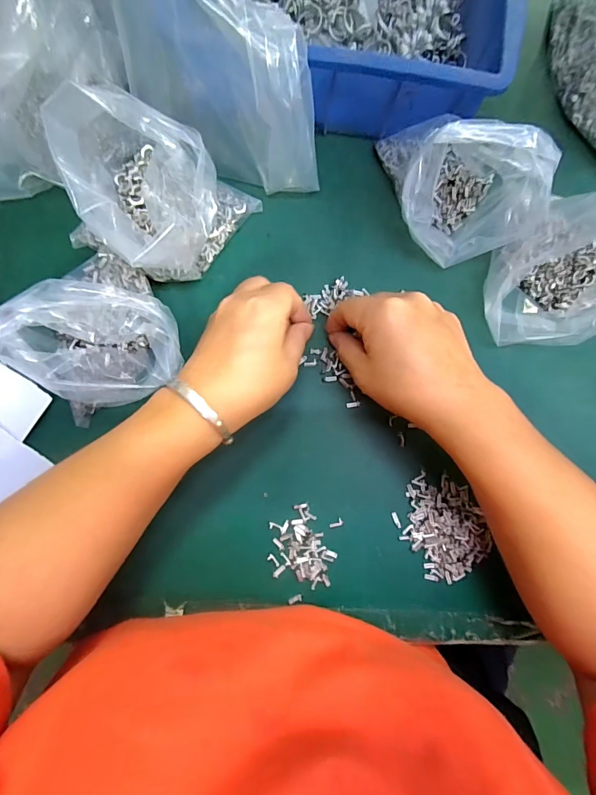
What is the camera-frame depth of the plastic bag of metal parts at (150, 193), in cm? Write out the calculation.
Opposite edges: (49, 97), (220, 251)
Real span across the line of sight ~ 15.8 cm
Span in the image = sqrt((220 - 49)**2 + (251 - 97)**2) = 230 px
Focal length ~ 400 px
Depth = focal length * real span / span in the image = 400 * 15.8 / 230 = 27.5 cm
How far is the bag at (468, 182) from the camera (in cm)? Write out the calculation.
Opposite edges: (401, 215), (560, 151)
Real span across the line of sight ~ 12.4 cm
Span in the image = sqrt((560 - 401)**2 + (215 - 151)**2) = 171 px
Depth = focal length * real span / span in the image = 400 * 12.4 / 171 = 29.0 cm
